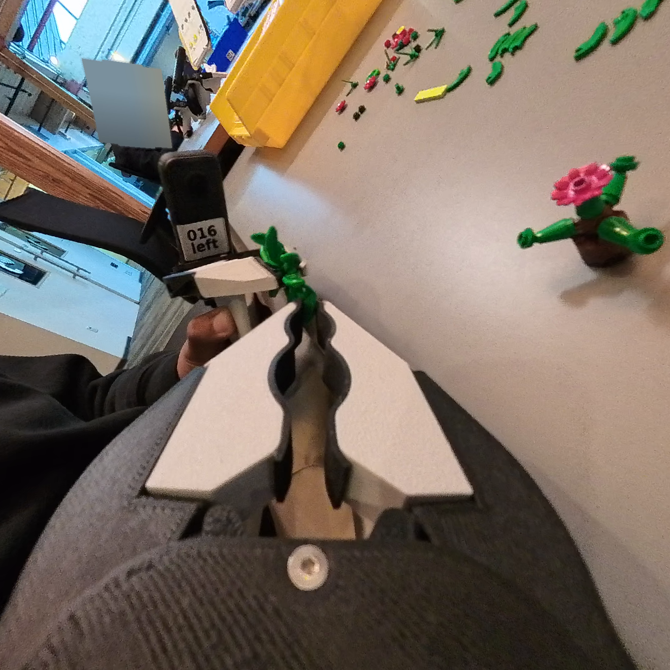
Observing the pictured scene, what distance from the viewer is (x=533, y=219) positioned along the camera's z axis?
0.528 ft

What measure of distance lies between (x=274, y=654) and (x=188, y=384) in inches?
2.39

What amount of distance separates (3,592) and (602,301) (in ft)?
1.00

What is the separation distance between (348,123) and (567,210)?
0.29m

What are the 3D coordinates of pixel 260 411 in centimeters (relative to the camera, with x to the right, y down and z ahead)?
(-1.8, 1.8, 8.0)

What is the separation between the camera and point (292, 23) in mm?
428

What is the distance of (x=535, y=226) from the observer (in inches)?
6.24

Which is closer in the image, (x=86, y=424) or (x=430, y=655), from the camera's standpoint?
(x=430, y=655)

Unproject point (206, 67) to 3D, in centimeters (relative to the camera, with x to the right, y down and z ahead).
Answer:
(-66.7, -137.3, 168.3)

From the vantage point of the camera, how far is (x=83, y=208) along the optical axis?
1.21 m

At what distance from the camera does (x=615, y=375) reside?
4.56 inches

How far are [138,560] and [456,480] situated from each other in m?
0.06

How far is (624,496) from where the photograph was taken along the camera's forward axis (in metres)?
0.10

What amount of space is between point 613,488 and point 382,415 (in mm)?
77

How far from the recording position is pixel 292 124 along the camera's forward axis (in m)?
0.49

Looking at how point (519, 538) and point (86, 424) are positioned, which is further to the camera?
point (86, 424)

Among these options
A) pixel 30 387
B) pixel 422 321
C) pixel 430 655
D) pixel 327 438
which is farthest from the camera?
pixel 30 387

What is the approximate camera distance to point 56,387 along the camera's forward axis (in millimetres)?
336

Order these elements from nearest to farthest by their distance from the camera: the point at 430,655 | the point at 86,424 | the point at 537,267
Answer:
the point at 430,655 < the point at 537,267 < the point at 86,424

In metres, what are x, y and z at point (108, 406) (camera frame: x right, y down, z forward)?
(-0.235, 0.074, 0.334)

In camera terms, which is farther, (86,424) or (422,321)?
(86,424)

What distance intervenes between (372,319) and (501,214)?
0.09 meters

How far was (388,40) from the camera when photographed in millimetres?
378
